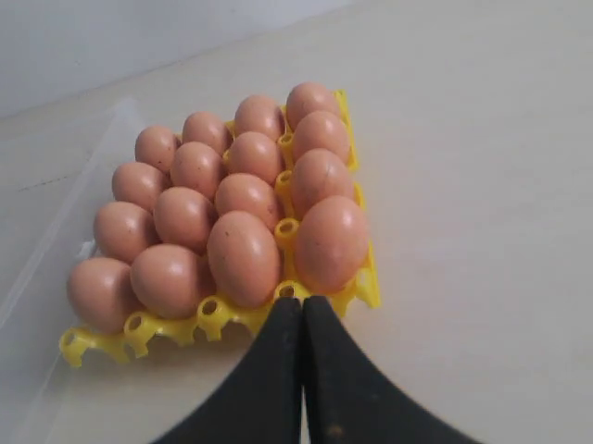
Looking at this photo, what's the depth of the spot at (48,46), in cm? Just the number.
65.7

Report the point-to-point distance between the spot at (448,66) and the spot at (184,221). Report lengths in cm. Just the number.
30.7

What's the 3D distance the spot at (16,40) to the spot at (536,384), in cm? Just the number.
73.5

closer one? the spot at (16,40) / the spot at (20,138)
spot at (20,138)

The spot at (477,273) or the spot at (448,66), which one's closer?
spot at (477,273)

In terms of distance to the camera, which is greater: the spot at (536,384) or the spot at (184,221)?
spot at (184,221)

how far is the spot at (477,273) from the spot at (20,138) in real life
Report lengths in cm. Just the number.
46.2

